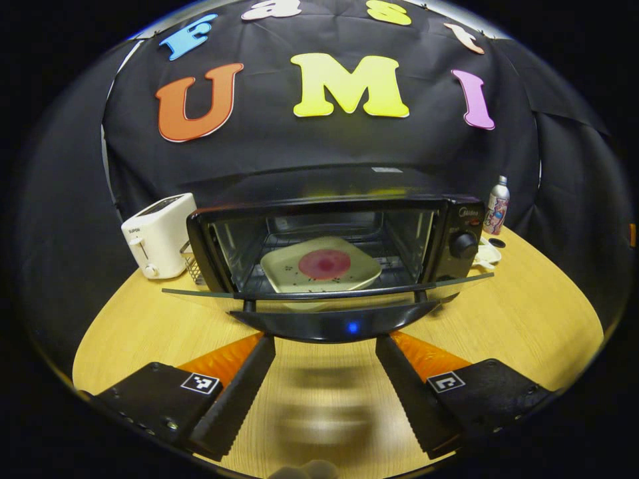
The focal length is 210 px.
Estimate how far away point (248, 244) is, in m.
0.306
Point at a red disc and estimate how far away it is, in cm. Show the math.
Location: (325, 263)
Opposite edges: (298, 264), (350, 264)
Size in the image = 350 - 298 = 52 px
True size ≈ 7.6 cm
Distance from the camera = focal length * true size / size in the image = 210 * 7.6 / 52 = 30.7 cm
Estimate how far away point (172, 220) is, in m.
0.351
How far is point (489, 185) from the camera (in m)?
0.571
